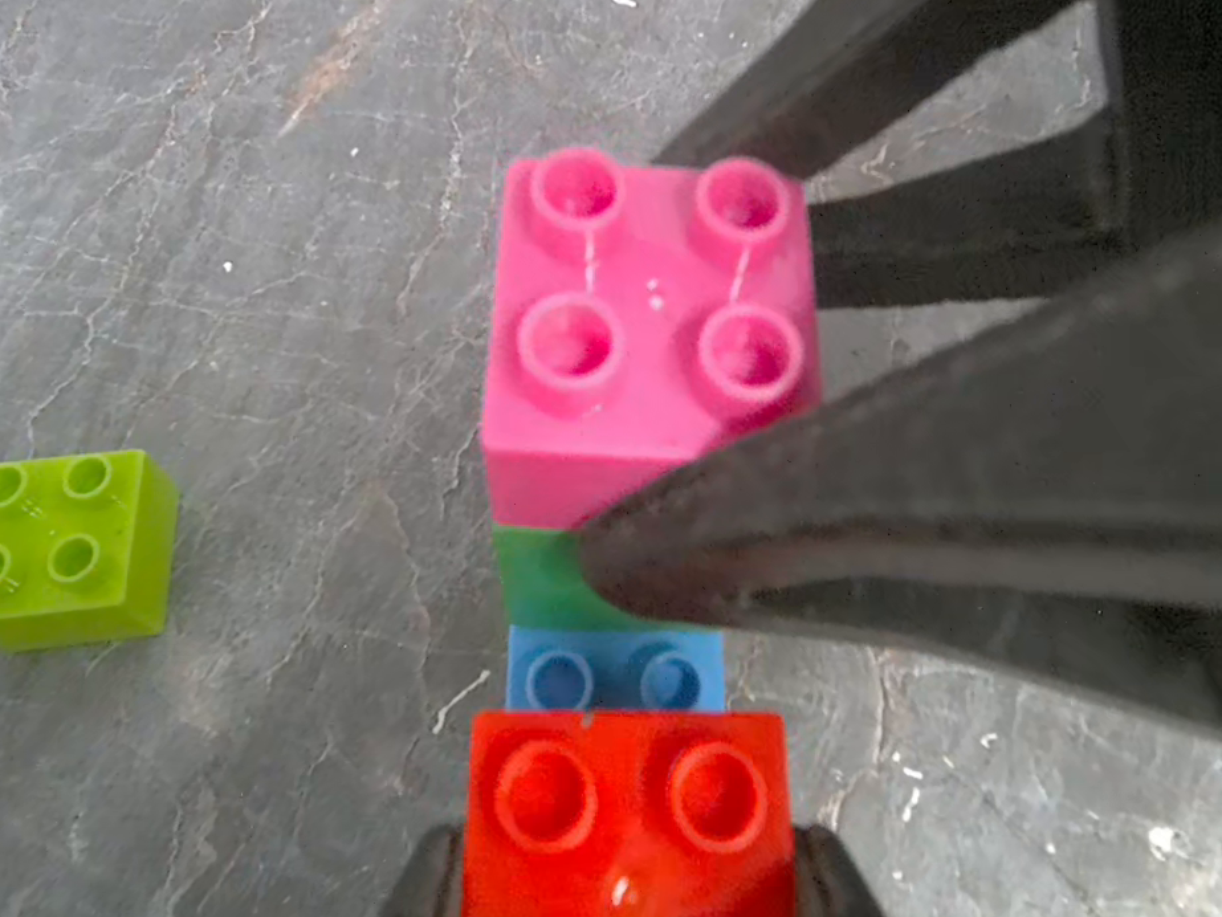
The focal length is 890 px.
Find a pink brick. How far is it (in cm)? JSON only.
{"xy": [658, 346], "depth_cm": 8.5}
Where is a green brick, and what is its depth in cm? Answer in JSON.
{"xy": [74, 522], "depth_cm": 17.8}
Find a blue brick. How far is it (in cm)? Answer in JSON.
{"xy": [587, 667], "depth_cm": 11.0}
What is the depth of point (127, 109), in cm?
25.5
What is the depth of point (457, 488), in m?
0.205
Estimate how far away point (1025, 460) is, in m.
0.057
